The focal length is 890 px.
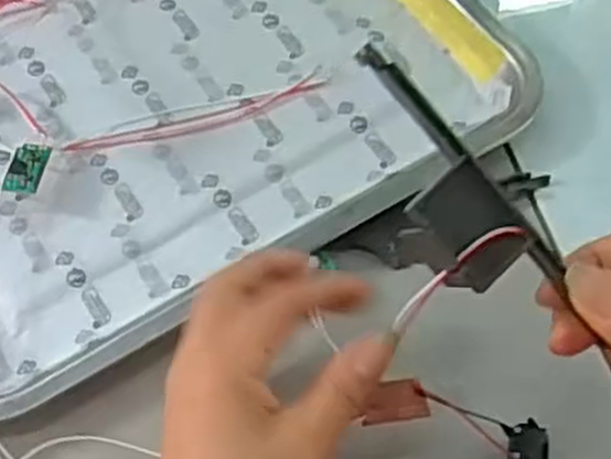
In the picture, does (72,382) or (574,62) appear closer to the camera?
(72,382)

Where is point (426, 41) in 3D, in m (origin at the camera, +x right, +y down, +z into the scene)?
(0.065, -0.103, 0.517)

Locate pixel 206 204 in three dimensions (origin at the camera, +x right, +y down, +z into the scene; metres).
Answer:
(-0.051, -0.013, 0.456)

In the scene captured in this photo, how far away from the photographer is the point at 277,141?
0.478m

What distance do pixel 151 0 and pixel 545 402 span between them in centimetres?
30.6

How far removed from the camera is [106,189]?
0.453m

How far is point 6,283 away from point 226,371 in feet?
0.512

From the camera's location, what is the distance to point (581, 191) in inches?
18.84

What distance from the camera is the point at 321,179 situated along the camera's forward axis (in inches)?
18.48

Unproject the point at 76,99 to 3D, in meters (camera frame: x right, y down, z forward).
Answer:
(-0.125, -0.071, 0.480)

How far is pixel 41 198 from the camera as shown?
0.445m

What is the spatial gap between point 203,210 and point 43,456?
0.485ft

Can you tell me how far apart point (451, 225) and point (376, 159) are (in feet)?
0.531

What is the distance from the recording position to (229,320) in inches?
13.37

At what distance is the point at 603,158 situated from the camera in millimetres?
492

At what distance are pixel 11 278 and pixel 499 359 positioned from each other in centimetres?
23.6

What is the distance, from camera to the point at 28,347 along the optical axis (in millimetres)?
409

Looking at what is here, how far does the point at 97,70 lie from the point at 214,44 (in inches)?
2.64

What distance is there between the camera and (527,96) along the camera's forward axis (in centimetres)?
48.9
